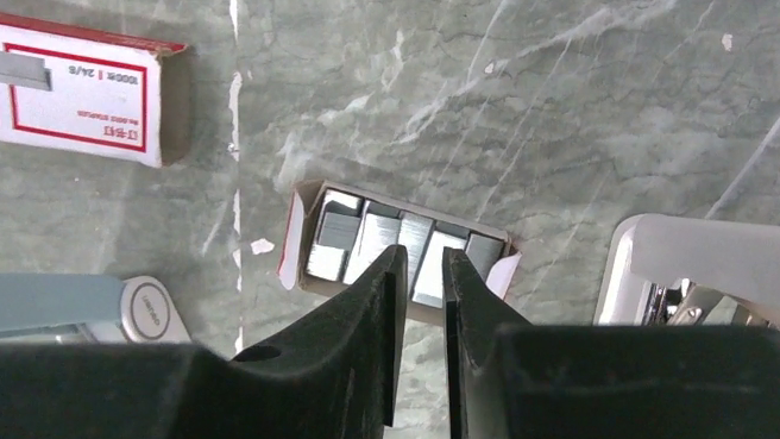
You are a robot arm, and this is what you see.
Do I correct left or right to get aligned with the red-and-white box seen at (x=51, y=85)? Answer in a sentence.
With the gripper as reference, the red-and-white box seen at (x=51, y=85) sits to the left.
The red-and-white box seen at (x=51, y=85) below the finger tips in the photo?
No.
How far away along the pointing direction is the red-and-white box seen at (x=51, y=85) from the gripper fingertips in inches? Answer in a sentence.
The forward distance from the fingertips along the tool axis to the red-and-white box seen at (x=51, y=85) is 1.7 inches.
